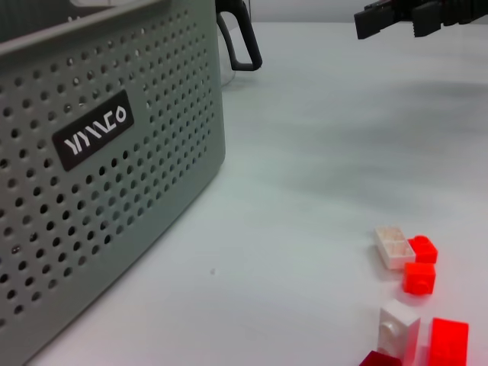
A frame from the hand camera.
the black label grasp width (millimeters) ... 20
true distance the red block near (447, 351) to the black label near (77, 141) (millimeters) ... 207
